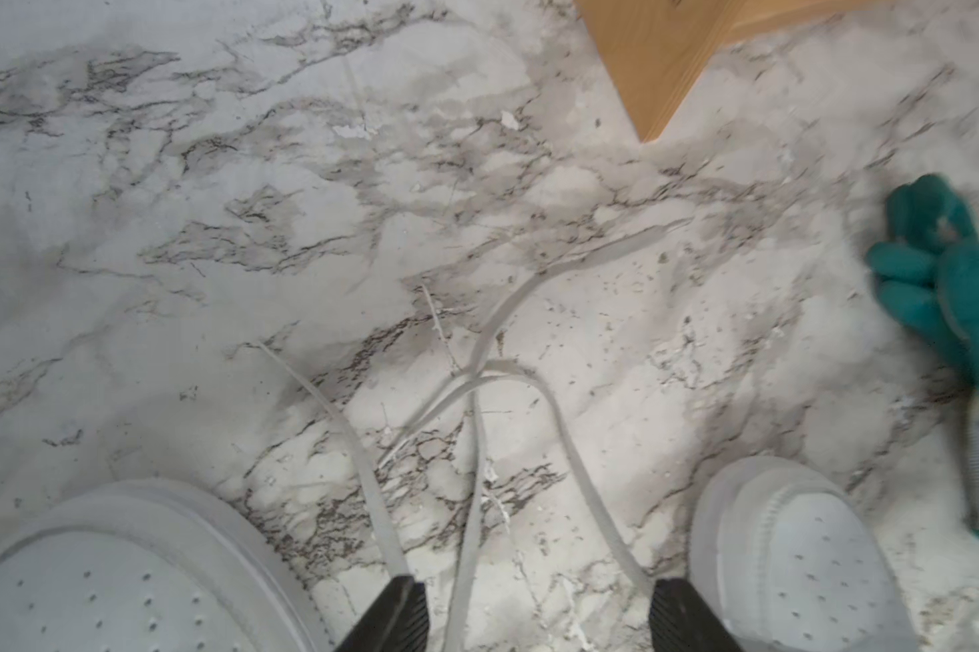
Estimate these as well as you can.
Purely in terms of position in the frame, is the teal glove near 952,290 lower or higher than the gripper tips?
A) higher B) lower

A

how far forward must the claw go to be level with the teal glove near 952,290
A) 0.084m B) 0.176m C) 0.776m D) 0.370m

B

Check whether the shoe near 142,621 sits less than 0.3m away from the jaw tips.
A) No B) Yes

B

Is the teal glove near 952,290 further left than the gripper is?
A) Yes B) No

B

